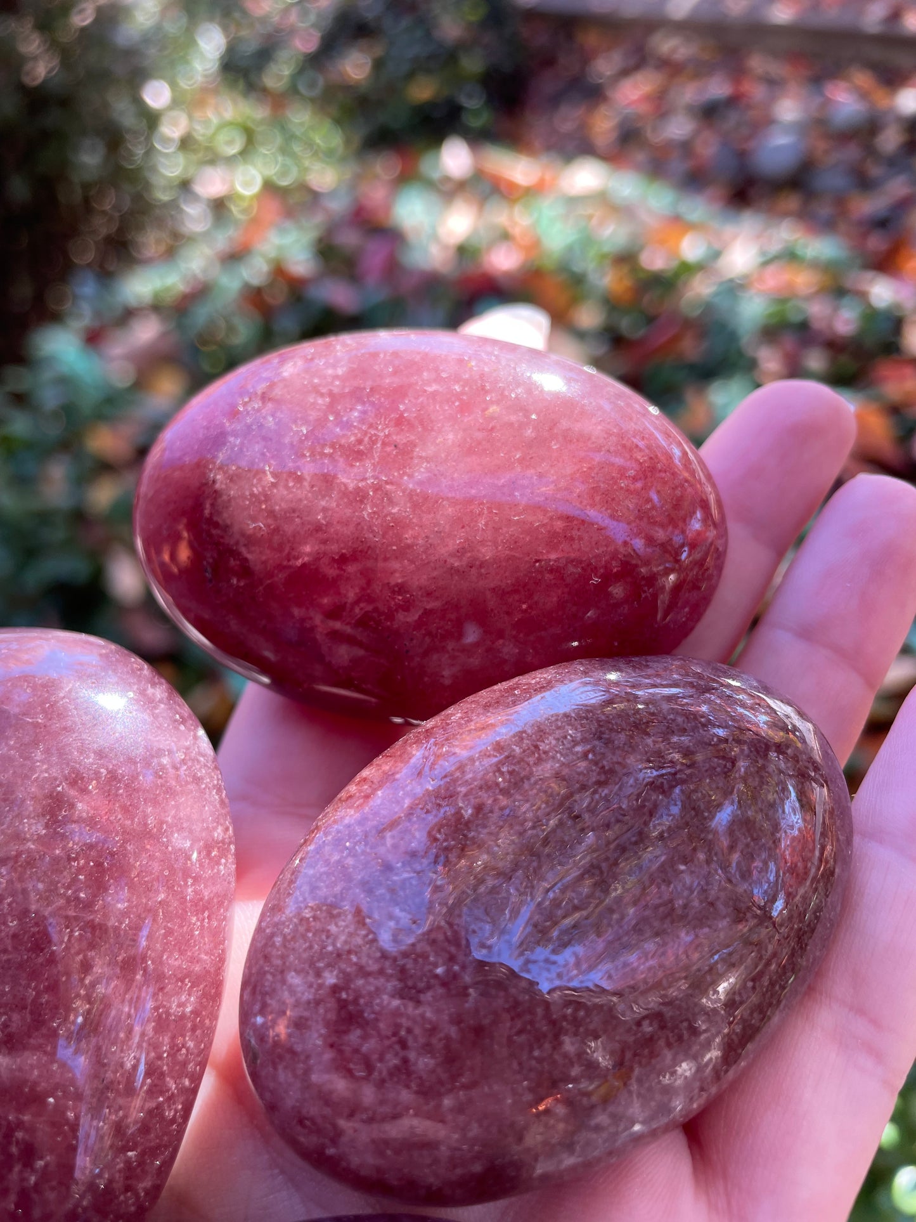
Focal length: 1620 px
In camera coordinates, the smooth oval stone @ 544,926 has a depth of 16 cm.
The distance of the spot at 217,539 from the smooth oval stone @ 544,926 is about 6 cm.
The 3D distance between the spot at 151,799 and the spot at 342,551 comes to 3 cm.
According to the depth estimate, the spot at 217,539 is 18 cm from the camera.
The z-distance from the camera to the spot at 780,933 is 17 cm.
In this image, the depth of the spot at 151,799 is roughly 17 cm.
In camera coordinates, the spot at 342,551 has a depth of 18 cm.
